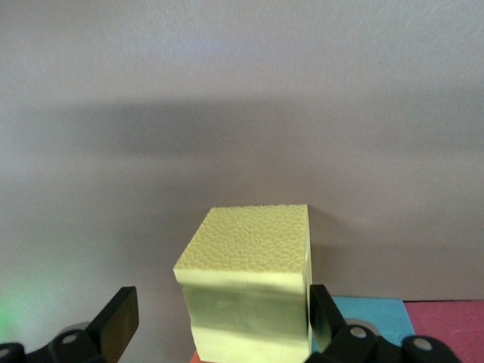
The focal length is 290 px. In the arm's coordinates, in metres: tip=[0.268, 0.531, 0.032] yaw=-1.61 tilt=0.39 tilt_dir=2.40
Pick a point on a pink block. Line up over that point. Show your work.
Pink block: at (452, 321)
Where the gripper would land: (224, 289)
Gap right in the picture ≈ 0.129 m
Gap up in the picture ≈ -0.021 m
Picture right, in the arm's axes = (cos(yaw), sin(yaw)) = (cos(-1.61), sin(-1.61)) = (-0.039, -0.999)
Picture up, in the arm's axes = (-sin(yaw), cos(yaw)) = (0.999, -0.039)
Move = gap right × picture right + gap up × picture up = 0.129 × (-0.039, -0.999) + (-0.021) × (0.999, -0.039) = (-0.026, -0.128) m
Target = tip + move = (0.268, 0.531) + (-0.026, -0.128) = (0.242, 0.403) m
Length of the move = √((-0.026)² + (-0.128)²) = 0.131 m
Lined up before the move (within 0.02 m)? 0.131 ≥ 0.02, so no
